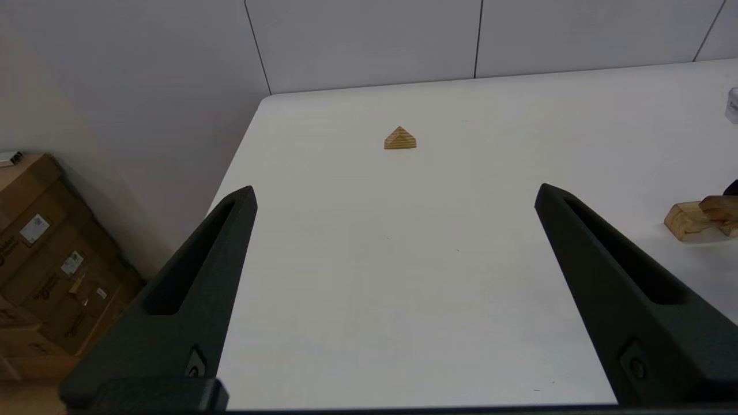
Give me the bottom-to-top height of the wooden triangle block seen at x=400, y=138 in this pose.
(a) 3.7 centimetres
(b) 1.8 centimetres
b
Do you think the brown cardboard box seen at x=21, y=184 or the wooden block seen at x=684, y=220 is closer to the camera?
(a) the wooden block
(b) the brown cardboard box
a
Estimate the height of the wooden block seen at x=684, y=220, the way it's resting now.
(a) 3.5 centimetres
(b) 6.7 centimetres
a
